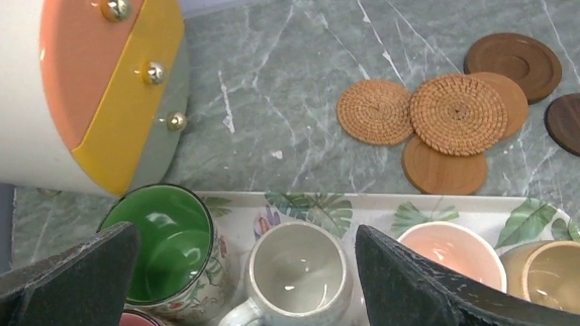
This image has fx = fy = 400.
[request] Distance of the tan cup located at (546, 270) from the lens, in centimetres? Format: JSON
[reply] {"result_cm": 34.2}
[request] How far is the tray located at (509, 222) from the end effector fingertips, in centimetres? Format: JSON
[reply] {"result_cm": 36.3}
[request] For alignment with the tan cup located at (546, 270), would you move the gripper left or right? Format: JSON
[reply] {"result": "right"}
